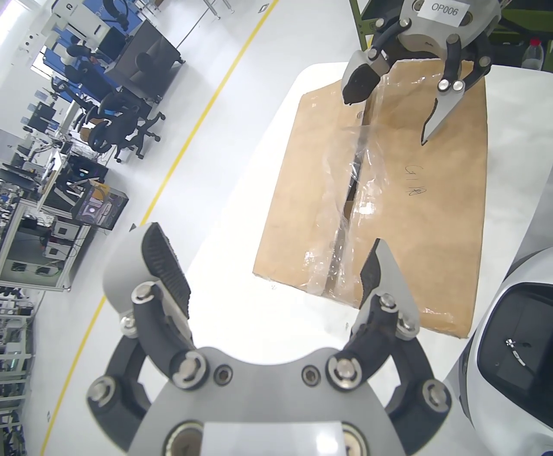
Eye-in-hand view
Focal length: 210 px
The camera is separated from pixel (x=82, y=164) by 3.08m.
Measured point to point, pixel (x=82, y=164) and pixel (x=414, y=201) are 4.32m apart.
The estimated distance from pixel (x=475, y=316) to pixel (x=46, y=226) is 4.16m.
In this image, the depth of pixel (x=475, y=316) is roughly 0.27m.
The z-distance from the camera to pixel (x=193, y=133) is 2.16m.
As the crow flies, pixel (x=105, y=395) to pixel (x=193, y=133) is 2.47m.
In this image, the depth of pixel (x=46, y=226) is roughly 2.67m.
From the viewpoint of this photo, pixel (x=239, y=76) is 2.01m away.
